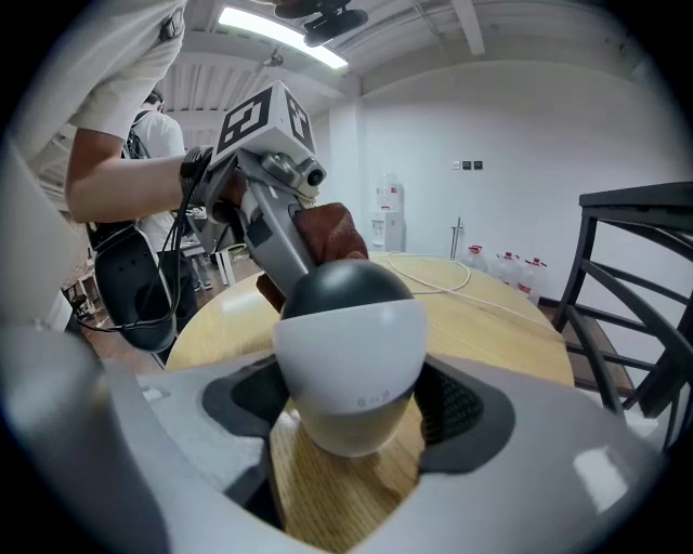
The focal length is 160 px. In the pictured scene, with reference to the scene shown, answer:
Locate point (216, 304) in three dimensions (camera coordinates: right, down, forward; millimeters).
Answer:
(-257, 70, 257)

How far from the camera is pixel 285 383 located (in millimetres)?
85

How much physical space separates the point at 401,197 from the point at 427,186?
0.337 m

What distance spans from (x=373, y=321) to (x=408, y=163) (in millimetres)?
2167

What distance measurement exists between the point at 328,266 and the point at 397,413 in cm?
9.5

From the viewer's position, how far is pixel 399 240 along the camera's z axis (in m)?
1.983

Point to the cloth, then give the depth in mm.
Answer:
(330, 234), 119 mm

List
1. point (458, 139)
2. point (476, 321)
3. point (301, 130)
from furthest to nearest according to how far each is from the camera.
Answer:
point (458, 139), point (476, 321), point (301, 130)

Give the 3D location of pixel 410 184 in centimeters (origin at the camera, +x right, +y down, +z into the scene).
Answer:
(70.3, -98.9, 177.7)

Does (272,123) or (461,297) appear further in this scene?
(461,297)

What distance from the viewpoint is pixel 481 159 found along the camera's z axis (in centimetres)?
123.1

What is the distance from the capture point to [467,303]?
22.5 centimetres

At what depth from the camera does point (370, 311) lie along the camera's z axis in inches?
2.70

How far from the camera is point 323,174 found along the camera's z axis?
14.8cm

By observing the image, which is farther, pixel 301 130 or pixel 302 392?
pixel 301 130

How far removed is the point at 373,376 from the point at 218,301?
33.8 centimetres

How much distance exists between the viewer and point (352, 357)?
0.212ft

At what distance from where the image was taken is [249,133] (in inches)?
3.26
